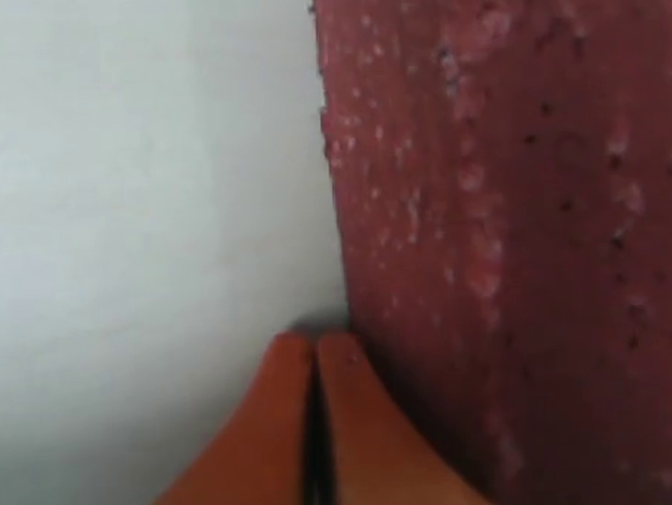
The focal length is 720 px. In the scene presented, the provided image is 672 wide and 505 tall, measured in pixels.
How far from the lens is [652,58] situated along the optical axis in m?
0.085

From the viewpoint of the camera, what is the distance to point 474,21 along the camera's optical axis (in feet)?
0.259

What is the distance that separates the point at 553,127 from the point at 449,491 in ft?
0.134

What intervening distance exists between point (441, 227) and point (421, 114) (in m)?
0.014

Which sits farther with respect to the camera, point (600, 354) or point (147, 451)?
point (147, 451)

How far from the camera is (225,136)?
11.9cm

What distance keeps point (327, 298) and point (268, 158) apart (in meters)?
0.027

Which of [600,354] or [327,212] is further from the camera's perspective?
[327,212]

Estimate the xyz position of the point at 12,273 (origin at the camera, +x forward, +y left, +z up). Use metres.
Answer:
(0.111, 0.050, -0.003)

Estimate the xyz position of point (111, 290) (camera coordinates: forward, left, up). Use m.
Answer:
(0.116, 0.036, -0.006)

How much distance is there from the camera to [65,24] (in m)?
0.109

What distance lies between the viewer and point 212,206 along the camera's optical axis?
0.393 feet

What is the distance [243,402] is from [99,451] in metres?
0.038

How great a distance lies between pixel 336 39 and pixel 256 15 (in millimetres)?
15

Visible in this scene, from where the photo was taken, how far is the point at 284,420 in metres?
0.089

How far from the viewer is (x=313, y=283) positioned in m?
0.127

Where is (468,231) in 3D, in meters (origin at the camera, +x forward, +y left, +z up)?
(0.083, -0.015, 0.002)

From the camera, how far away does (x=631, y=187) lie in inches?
3.40

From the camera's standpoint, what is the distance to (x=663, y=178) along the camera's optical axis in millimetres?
88

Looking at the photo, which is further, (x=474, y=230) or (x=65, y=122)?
(x=65, y=122)
